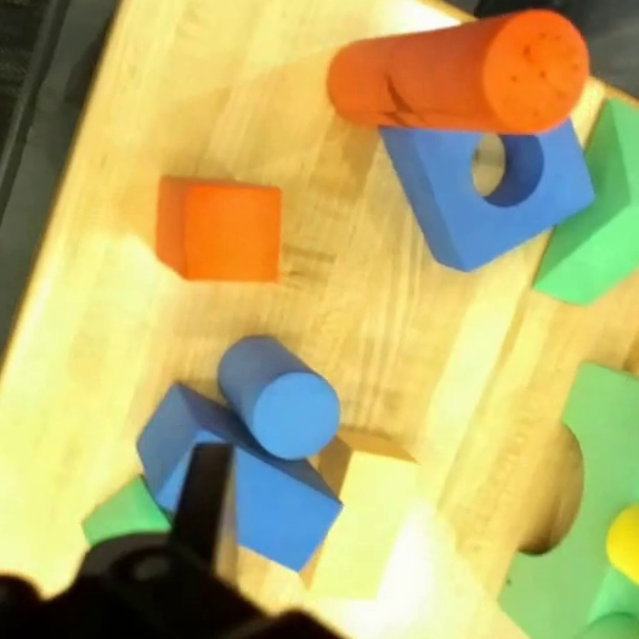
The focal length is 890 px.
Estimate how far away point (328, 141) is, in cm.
42.3
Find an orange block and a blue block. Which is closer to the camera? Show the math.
Orange block: at (218, 215), depth ≈ 33.8 cm
Blue block: at (478, 224), depth ≈ 41.5 cm
Compare the depths: 33.8 < 41.5
Closer: orange block
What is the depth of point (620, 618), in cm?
43.9
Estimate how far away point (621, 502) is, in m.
0.440
